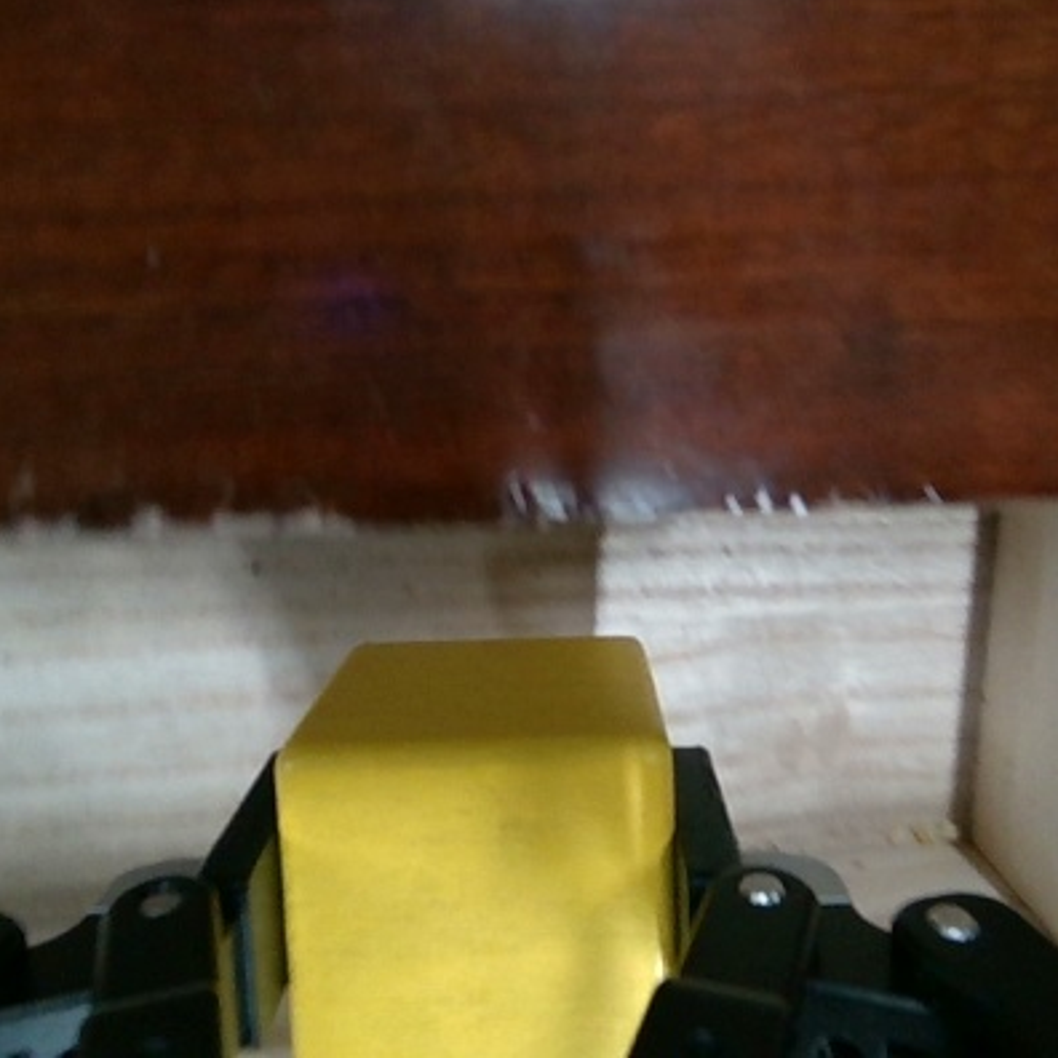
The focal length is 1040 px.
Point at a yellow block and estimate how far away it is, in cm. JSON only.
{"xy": [476, 792], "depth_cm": 12.7}
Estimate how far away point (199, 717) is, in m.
0.19
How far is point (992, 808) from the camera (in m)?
0.21
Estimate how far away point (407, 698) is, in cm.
14.6
